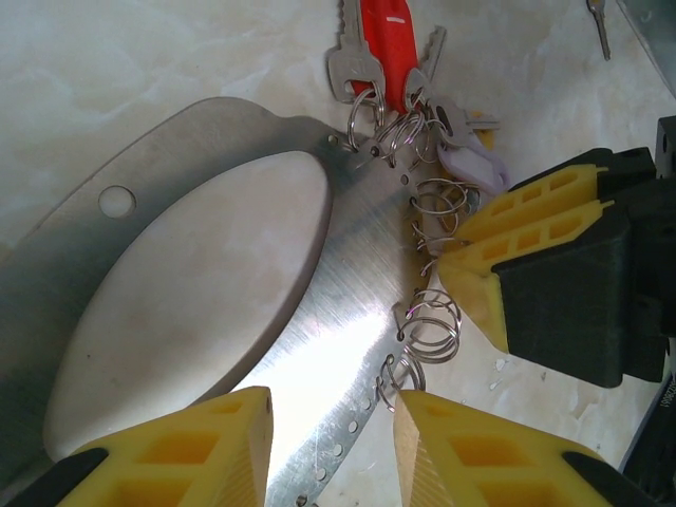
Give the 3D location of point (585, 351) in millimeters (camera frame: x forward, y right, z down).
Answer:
(132, 82, 30)

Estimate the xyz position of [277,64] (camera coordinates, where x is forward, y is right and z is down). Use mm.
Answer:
(141, -18, -65)

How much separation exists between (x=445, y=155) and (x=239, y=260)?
103 mm

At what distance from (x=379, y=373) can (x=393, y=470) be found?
4.1 cm

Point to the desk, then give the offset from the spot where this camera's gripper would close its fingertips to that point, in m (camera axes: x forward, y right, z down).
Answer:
[158, 63], offset (0.025, -0.051, -0.090)

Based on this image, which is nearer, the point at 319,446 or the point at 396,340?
the point at 319,446

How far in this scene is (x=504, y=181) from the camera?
0.210 meters

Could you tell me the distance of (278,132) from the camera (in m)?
0.141

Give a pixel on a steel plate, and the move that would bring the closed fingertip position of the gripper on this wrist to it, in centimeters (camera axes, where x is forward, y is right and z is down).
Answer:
(349, 317), offset (6.2, 0.6, -1.2)

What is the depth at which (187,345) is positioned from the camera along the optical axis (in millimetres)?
122

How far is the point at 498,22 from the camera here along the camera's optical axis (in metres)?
0.215

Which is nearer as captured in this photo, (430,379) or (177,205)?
(177,205)

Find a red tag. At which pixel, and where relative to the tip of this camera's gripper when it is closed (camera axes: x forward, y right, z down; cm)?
(389, 42), offset (6.8, 2.2, -11.8)

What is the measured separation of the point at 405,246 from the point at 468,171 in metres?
0.050

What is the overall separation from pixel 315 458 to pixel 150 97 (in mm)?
129

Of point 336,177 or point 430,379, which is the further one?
point 430,379

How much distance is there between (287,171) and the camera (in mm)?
143

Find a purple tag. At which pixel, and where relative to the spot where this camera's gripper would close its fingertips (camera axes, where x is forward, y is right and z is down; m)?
[470, 164], offset (0.098, 0.064, -0.077)

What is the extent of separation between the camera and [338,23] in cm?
15.6

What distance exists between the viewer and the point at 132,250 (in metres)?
0.114

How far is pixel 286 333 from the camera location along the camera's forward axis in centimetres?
14.1
